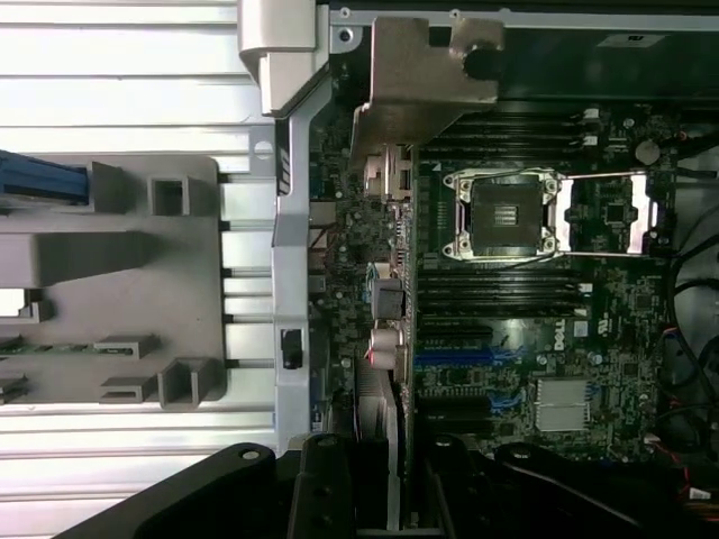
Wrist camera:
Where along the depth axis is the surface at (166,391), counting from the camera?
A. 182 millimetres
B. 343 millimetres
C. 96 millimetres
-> B
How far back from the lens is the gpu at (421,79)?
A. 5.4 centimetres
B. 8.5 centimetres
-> B
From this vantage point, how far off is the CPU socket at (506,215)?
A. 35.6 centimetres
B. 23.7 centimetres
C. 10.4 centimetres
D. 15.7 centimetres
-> A
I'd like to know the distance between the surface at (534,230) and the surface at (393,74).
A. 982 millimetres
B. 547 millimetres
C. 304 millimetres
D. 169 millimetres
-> C
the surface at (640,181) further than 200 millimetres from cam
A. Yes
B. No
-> A
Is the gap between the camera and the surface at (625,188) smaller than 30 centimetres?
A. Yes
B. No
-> B
